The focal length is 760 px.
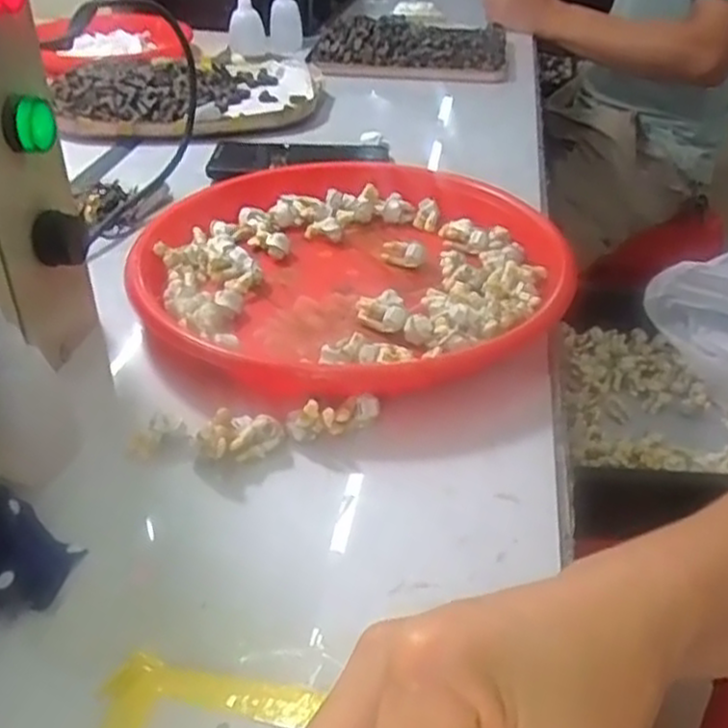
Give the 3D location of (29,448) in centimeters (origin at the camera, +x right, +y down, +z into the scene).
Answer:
(-17.0, 4.3, 38.6)

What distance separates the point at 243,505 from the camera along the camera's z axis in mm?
374

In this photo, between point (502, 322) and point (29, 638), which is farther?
point (502, 322)

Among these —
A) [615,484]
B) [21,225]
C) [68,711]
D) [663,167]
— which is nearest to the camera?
[68,711]

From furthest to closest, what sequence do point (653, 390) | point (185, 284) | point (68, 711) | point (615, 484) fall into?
point (653, 390) > point (615, 484) > point (185, 284) > point (68, 711)

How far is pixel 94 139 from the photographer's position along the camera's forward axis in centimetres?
77.5

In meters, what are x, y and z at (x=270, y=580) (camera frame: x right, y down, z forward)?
(-0.041, 0.095, 0.336)

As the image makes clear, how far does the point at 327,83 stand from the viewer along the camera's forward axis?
36.50 inches

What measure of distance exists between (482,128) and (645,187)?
47.8 centimetres

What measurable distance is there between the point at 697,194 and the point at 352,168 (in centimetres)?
84.4

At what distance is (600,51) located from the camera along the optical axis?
1198mm

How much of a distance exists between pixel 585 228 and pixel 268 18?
1.931 feet

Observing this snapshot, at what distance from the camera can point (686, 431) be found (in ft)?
2.662

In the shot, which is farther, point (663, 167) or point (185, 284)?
point (663, 167)

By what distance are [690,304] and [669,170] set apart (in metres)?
0.484

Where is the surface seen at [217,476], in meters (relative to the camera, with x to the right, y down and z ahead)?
(-0.075, 0.058, 0.391)

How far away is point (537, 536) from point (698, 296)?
0.551 m

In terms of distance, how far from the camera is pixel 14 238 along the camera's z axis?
40.6 cm

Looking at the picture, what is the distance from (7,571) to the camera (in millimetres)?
317

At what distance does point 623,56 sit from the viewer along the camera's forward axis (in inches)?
46.27

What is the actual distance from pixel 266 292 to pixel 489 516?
0.239m

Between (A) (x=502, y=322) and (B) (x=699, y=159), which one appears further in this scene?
(B) (x=699, y=159)

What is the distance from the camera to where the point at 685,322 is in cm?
83.7
